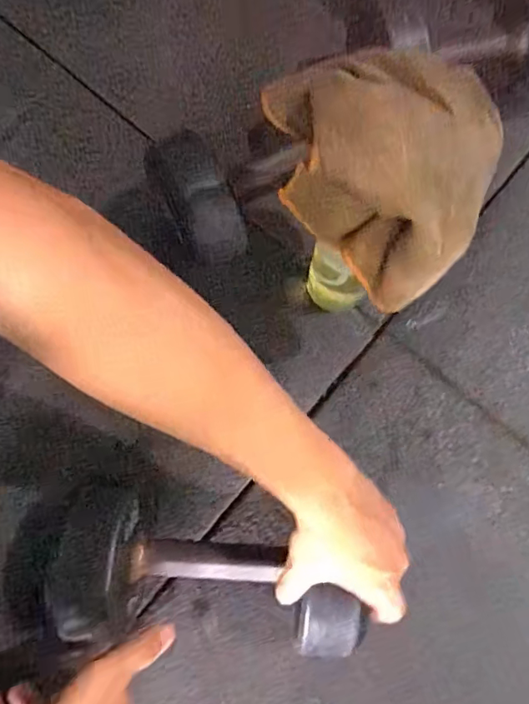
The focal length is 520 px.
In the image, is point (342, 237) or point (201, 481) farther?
point (201, 481)

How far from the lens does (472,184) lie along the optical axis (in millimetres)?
335

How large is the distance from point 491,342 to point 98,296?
1.563 ft

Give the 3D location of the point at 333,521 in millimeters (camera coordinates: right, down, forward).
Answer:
(46, 111, 338)

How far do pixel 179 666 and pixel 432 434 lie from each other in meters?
0.341

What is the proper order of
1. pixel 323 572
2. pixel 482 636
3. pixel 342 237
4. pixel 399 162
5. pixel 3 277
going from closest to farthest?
1. pixel 3 277
2. pixel 399 162
3. pixel 323 572
4. pixel 342 237
5. pixel 482 636

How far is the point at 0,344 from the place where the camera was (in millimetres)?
523

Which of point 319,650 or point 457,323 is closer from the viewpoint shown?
point 319,650

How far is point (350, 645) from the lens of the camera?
403mm

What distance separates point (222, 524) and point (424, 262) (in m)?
0.331

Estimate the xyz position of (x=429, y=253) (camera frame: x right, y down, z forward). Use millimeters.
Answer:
(116, -69, 359)

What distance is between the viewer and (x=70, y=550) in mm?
532

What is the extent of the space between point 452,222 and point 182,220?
0.273 meters

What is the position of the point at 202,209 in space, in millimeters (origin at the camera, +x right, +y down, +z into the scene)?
(-60, -141, 513)

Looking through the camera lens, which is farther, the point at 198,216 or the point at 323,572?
the point at 198,216

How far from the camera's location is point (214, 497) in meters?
0.535

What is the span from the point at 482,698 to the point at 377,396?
301 mm

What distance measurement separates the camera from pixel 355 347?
572 mm

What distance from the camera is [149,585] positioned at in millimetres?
517

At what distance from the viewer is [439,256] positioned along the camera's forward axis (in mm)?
361

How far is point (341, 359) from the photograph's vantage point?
57.2 cm

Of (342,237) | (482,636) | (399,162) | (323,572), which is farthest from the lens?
(482,636)

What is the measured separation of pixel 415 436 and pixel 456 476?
0.196 feet
